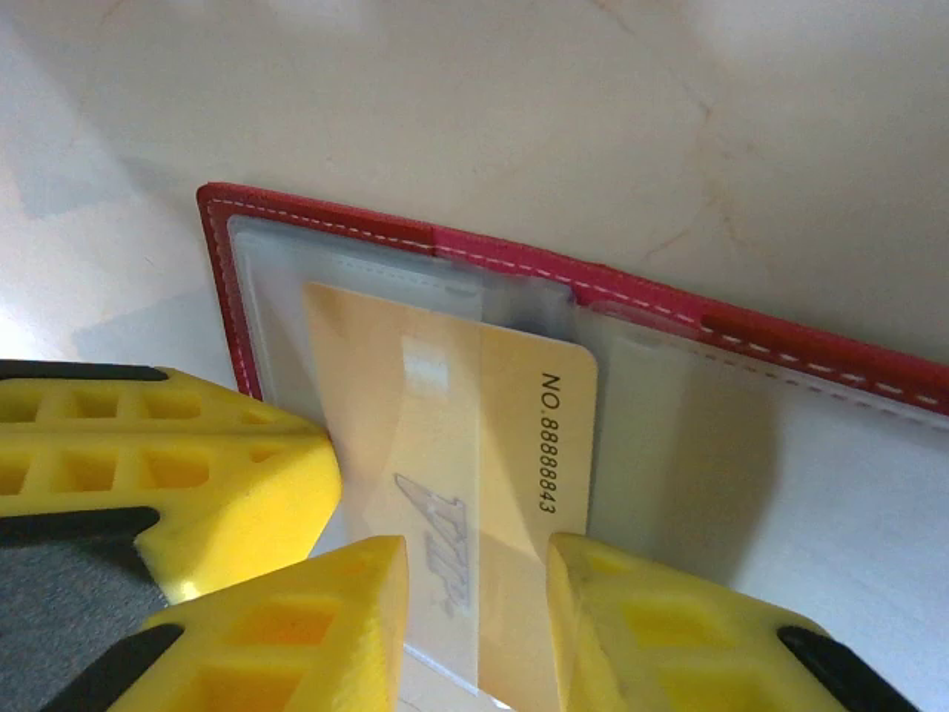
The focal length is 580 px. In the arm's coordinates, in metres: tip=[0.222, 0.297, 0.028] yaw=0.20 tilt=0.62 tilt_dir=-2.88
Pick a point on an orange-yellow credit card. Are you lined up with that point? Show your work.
Orange-yellow credit card: at (444, 430)
Where the gripper would land if it went straight down: (508, 532)
Gap right in the picture ≈ -0.013 m
Gap up in the picture ≈ 0.017 m
Picture right, in the arm's axes = (cos(yaw), sin(yaw)) = (cos(0.20), sin(0.20)) = (0.980, 0.199)
Picture up, in the arm's axes = (-sin(yaw), cos(yaw)) = (-0.199, 0.980)
Move = gap right × picture right + gap up × picture up = -0.013 × (0.980, 0.199) + 0.017 × (-0.199, 0.980) = (-0.016, 0.014) m
Goal = tip + move = (0.222, 0.297) + (-0.016, 0.014) = (0.206, 0.311) m
Distance to move = √((-0.016)² + 0.014²) = 0.021 m
Lined up (within 0.02 m)? 0.021 ≥ 0.02, so no
